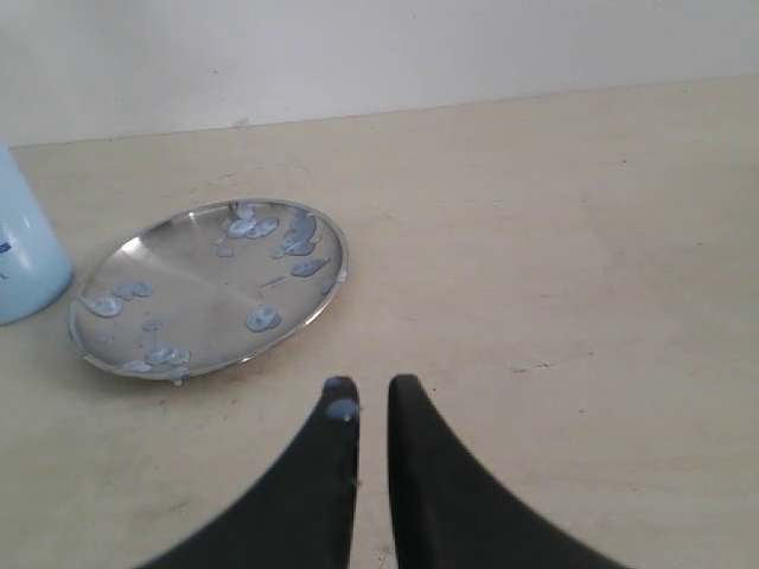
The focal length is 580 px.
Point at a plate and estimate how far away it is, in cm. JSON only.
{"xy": [190, 291], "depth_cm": 41.8}
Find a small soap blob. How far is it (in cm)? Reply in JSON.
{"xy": [342, 410], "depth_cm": 10.0}
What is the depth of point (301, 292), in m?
0.40
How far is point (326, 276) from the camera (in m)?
0.40
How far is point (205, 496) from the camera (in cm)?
28.4
